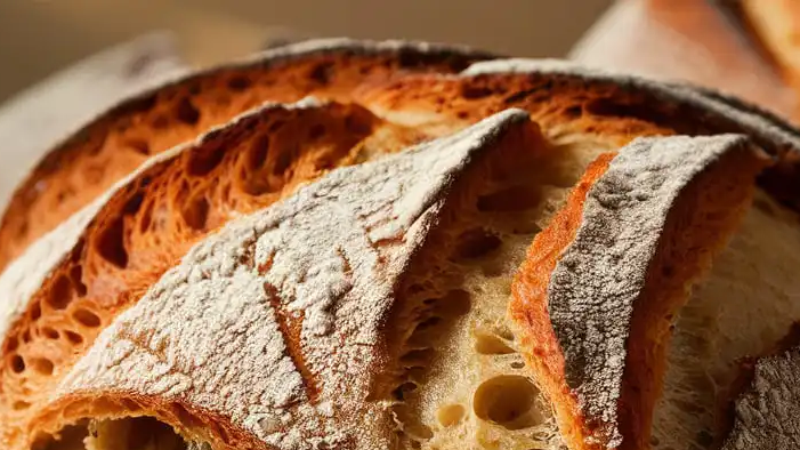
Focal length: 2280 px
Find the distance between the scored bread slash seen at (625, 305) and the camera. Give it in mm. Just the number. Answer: 354
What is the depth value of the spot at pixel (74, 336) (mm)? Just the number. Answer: 389
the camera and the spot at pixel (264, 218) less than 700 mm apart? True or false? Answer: true
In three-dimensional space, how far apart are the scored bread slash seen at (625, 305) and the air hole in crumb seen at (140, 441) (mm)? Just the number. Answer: 85
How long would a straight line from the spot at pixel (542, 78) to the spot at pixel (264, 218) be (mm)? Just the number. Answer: 64
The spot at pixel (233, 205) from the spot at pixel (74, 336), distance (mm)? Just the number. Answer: 35
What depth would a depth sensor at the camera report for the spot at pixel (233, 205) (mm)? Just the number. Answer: 389
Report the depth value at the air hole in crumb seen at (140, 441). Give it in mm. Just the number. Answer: 379
